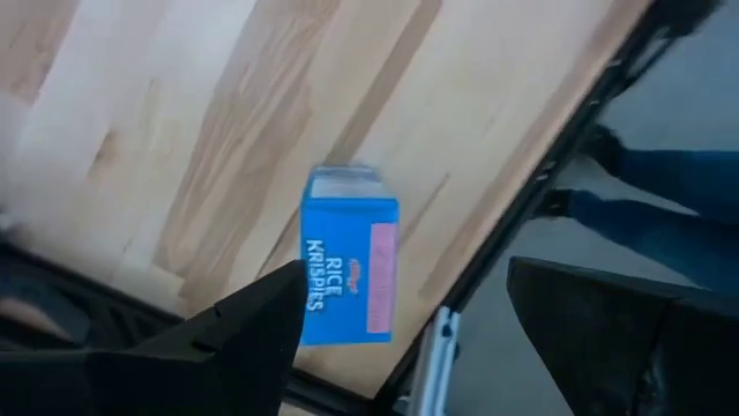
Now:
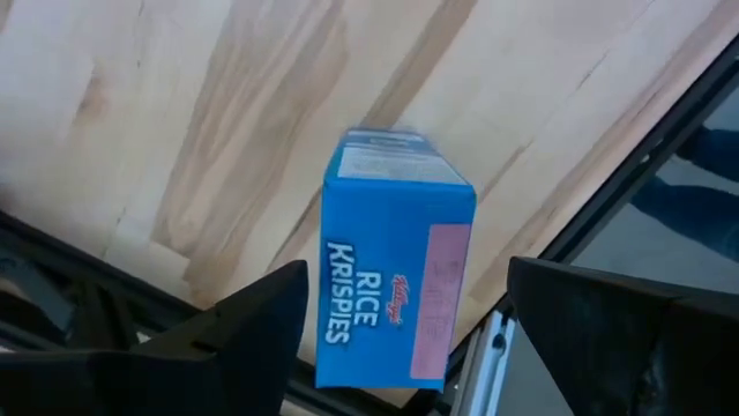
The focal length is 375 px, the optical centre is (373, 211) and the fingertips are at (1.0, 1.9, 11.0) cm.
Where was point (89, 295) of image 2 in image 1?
[103, 314]
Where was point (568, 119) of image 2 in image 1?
[480, 153]
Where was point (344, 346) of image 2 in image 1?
[320, 311]
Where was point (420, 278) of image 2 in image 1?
[368, 260]
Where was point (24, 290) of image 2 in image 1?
[49, 314]
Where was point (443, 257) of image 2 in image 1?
[382, 245]
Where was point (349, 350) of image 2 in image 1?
[323, 314]
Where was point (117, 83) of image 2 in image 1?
[127, 138]
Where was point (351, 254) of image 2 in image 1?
[322, 246]
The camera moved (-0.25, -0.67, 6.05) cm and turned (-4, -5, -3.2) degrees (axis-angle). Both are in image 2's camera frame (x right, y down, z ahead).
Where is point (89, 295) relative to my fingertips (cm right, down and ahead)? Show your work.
Same point in image 1: (103, 314)
Lens distortion: small
Without the rotation = (103, 314) rotated by (4, 5, 3.2) degrees = (149, 268)
Shift in x = 149 - 89 = 60 px
Pixels from centre = 149 - 373 = -224 px
Depth = (focal length × move right - pixels from centre × move ahead) / shift = (375 × (-0.25) - (-224) × 6.05) / 60 = (-93.75 - (-1355.2)) / 60 = 1261.45 / 60 = 21.0 cm
Right of the camera ≈ -16.1 cm
Down from the camera ≈ 4.8 cm
Offset = (right, down, depth) - fingertips = (-16.1, 4.8, 21.0) - (1.0, 1.9, 11.0) = (-17.1, 2.9, 10.0) cm
Is that point where the fingertips would close? no
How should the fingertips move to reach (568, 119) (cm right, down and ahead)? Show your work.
Same point in image 1: (480, 153)
Lens distortion: small
Without the rotation = (480, 153) rotated by (4, 5, 3.2) degrees = (522, 131)
Shift in x = 522 - 568 = -46 px
Pixels from centre = 522 - 373 = 149 px
Depth = (focal length × move right - pixels from centre × move ahead) / shift = (375 × (-0.25) - 149 × 6.05) / (-46) = (-93.75 - 901.45) / (-46) = -995.2 / (-46) = 21.6 cm
Right of the camera ≈ 11.4 cm
Down from the camera ≈ -5.3 cm
Offset = (right, down, depth) - fingertips = (11.4, -5.3, 21.6) - (1.0, 1.9, 11.0) = (10.4, -7.2, 10.6) cm
Is that point where the fingertips would close? no
